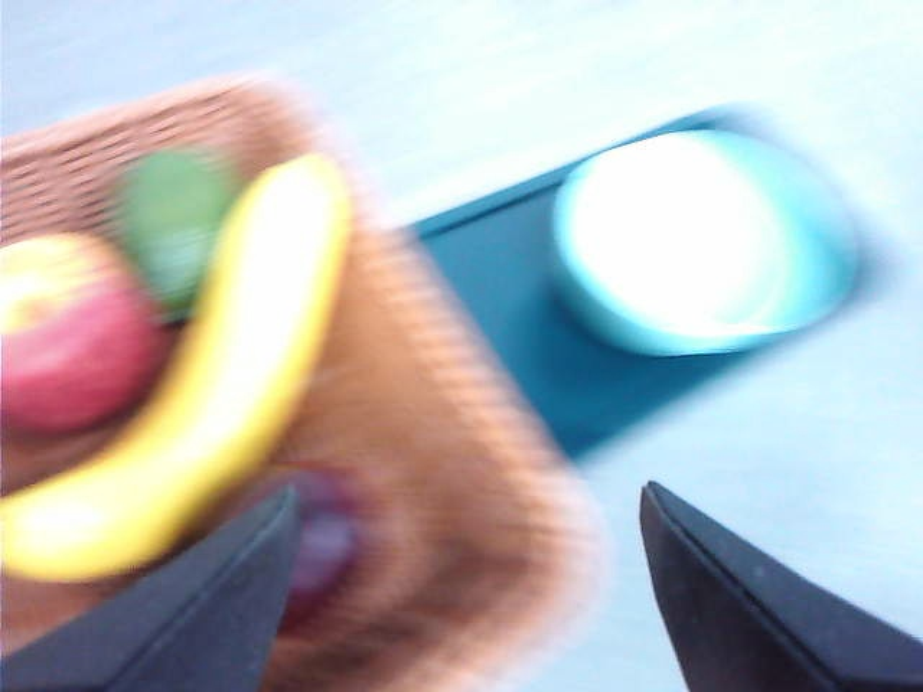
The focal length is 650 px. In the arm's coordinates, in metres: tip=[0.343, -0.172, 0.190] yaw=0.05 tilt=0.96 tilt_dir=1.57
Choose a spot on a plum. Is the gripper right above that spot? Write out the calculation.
Plum: at (325, 541)
Spot straight below the gripper: (450, 635)
Gap right in the picture ≈ -0.043 m
Gap up in the picture ≈ 0.025 m
Picture right, in the arm's axes = (cos(yaw), sin(yaw)) = (cos(0.05), sin(0.05)) = (0.999, 0.050)
Picture up, in the arm's axes = (-sin(yaw), cos(yaw)) = (-0.050, 0.999)
Move = gap right × picture right + gap up × picture up = -0.043 × (0.999, 0.050) + 0.025 × (-0.050, 0.999) = (-0.044, 0.023) m
Target = tip + move = (0.343, -0.172) + (-0.044, 0.023) = (0.299, -0.149) m
Distance to move = √((-0.044)² + 0.023²) = 0.050 m
Lined up (within 0.02 m)? 0.050 ≥ 0.02, so no
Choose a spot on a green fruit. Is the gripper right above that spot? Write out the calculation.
Green fruit: at (173, 216)
Spot straight below the gripper: (450, 635)
Gap right in the picture ≈ -0.119 m
Gap up in the picture ≈ 0.156 m
Picture right, in the arm's axes = (cos(yaw), sin(yaw)) = (cos(0.05), sin(0.05)) = (0.999, 0.050)
Picture up, in the arm's axes = (-sin(yaw), cos(yaw)) = (-0.050, 0.999)
Move = gap right × picture right + gap up × picture up = -0.119 × (0.999, 0.050) + 0.156 × (-0.050, 0.999) = (-0.127, 0.150) m
Target = tip + move = (0.343, -0.172) + (-0.127, 0.150) = (0.216, -0.022) m
Distance to move = √((-0.127)² + 0.150²) = 0.197 m
Lined up (within 0.02 m)? 0.197 ≥ 0.02, so no
